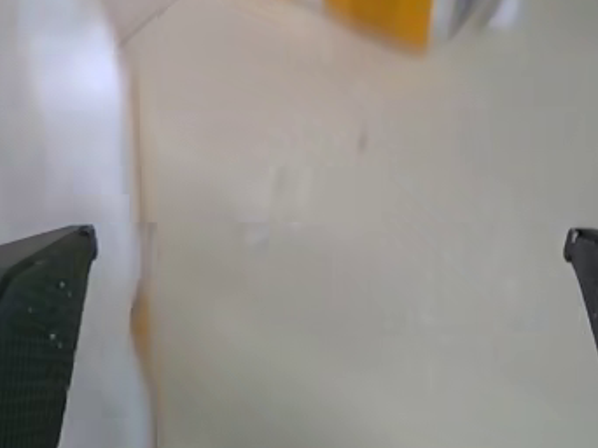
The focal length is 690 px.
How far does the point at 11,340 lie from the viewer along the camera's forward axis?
72 millimetres

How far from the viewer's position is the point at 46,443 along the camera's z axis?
0.080 m

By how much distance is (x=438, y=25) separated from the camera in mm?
348

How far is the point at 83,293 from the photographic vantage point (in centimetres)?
9.8
